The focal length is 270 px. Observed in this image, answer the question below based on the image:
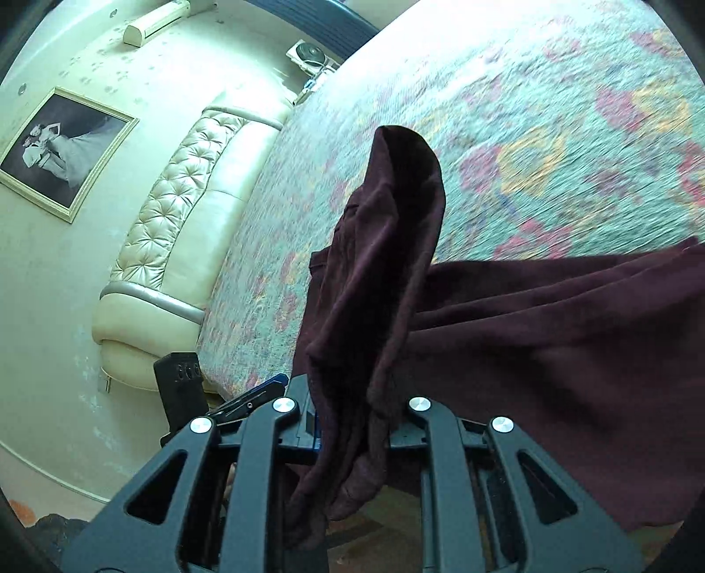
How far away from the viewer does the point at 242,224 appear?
1133 millimetres

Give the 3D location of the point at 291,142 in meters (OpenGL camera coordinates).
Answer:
(-0.292, 0.648, -1.077)

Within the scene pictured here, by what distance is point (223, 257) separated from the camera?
3.871 ft

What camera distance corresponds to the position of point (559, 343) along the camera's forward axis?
0.123 metres

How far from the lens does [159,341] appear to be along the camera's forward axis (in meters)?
0.990

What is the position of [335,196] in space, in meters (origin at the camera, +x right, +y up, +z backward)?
(-0.036, 0.154, -0.450)

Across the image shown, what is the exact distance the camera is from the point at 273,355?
422 millimetres

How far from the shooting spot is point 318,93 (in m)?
1.180

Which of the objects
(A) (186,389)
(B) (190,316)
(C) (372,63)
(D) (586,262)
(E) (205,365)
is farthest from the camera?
(B) (190,316)

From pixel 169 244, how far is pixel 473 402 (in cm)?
138.0

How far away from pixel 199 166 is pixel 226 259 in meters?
0.613

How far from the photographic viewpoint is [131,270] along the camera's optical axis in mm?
976

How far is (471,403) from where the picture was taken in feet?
0.520

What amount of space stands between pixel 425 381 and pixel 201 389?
282 millimetres

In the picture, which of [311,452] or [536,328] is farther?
[536,328]

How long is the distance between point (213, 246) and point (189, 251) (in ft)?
0.414

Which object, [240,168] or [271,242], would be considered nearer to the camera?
[271,242]

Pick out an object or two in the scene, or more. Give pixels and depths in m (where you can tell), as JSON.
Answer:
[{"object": "pants", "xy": [379, 273]}, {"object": "cream tufted headboard", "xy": [176, 247], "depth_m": 1.096}]
